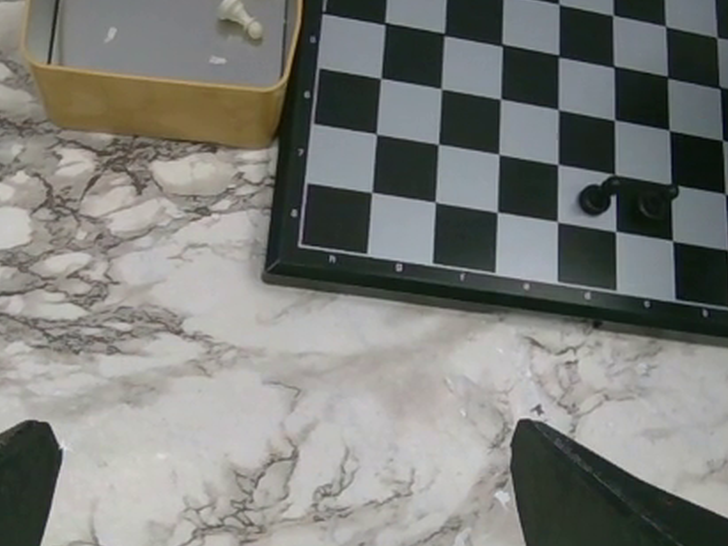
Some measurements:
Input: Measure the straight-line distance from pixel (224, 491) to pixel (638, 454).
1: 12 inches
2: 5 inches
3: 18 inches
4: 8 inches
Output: 4
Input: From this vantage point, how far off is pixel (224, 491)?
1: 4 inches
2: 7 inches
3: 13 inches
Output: 3
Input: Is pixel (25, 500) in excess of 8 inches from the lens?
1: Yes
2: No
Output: 2
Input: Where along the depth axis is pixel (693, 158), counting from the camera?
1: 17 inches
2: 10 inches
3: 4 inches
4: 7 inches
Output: 1
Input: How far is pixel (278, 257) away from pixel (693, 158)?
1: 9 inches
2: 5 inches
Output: 1
